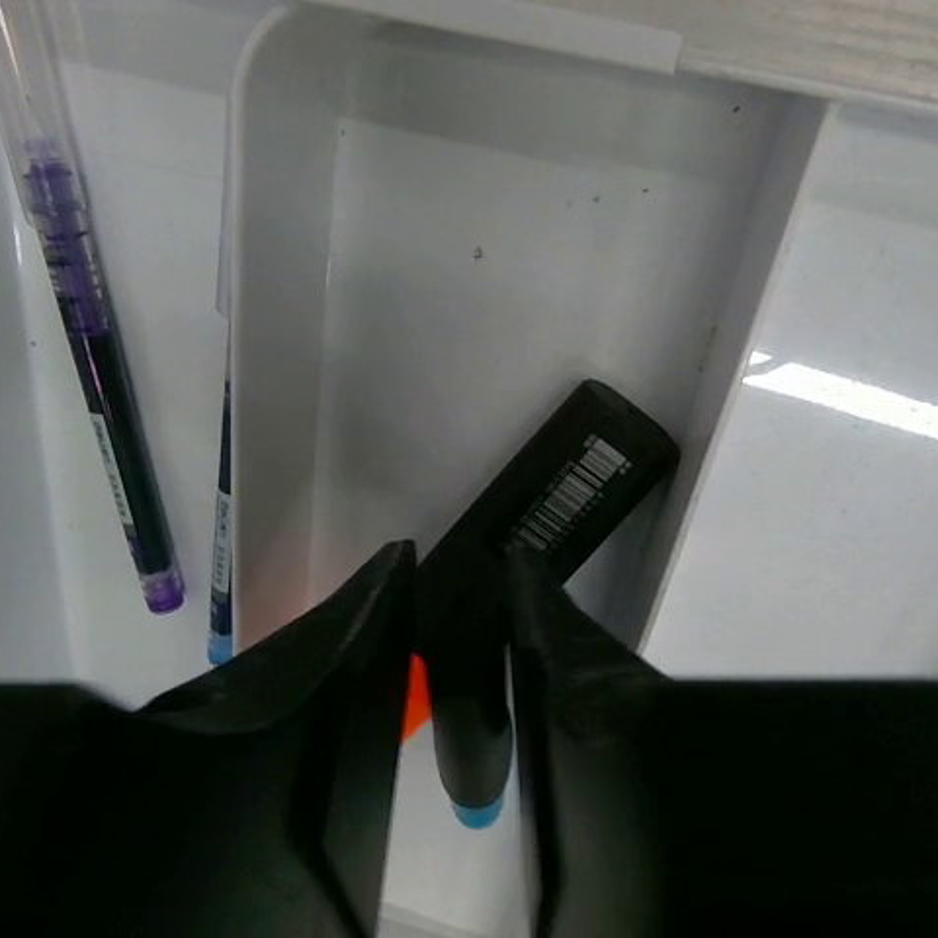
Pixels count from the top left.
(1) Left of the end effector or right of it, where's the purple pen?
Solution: Left
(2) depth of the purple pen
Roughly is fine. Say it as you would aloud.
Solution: Six inches
